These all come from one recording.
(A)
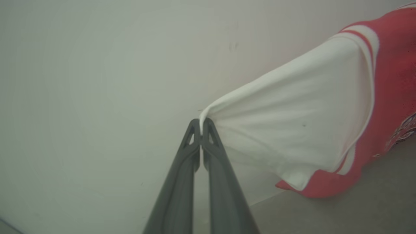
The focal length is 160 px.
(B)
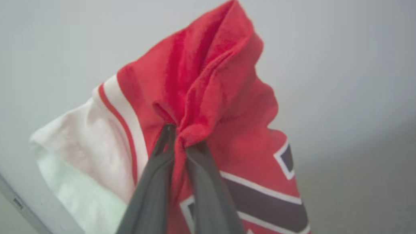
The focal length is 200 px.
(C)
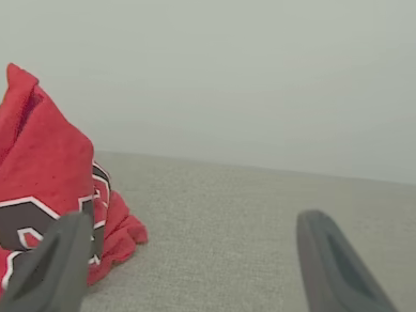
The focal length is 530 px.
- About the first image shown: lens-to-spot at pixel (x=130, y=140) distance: 15.2 inches
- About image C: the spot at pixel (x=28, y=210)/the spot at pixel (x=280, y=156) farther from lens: the spot at pixel (x=280, y=156)
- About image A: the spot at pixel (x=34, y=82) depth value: 12.4 inches
